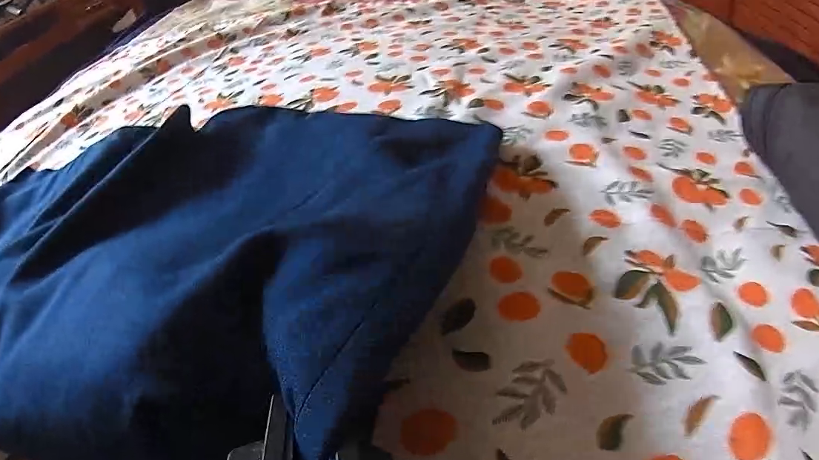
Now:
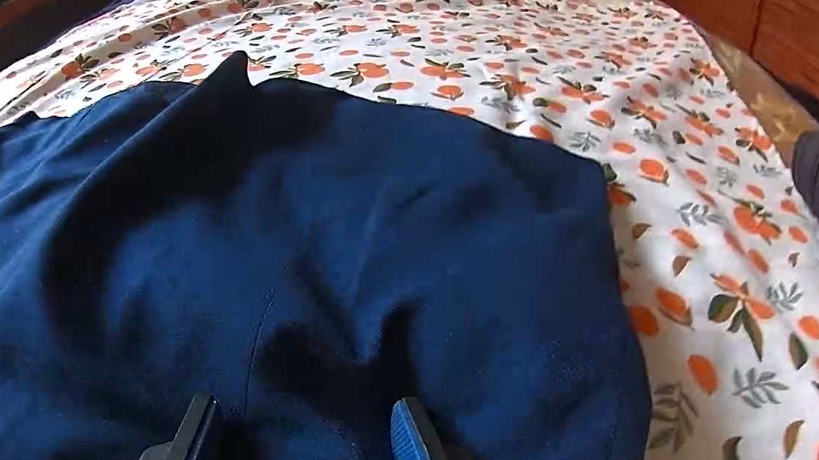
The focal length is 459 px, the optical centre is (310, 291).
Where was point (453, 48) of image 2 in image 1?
[406, 59]
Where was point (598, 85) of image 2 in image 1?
[544, 75]
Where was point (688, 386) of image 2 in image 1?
[561, 364]
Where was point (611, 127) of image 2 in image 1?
[548, 116]
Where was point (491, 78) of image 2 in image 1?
[433, 85]
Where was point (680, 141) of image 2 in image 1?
[623, 119]
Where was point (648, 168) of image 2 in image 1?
[578, 152]
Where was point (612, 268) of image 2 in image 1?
[453, 260]
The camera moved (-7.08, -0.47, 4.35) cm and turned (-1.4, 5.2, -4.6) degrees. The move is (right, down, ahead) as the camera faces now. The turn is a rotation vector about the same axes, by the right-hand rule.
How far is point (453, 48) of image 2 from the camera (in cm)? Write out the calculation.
Match in image 1: (406, 59)
Lens distortion: too large to triangulate
Estimated depth ≈ 45.1 cm
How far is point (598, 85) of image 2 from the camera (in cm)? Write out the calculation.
Match in image 1: (544, 75)
Lens distortion: too large to triangulate
Estimated depth ≈ 36.9 cm
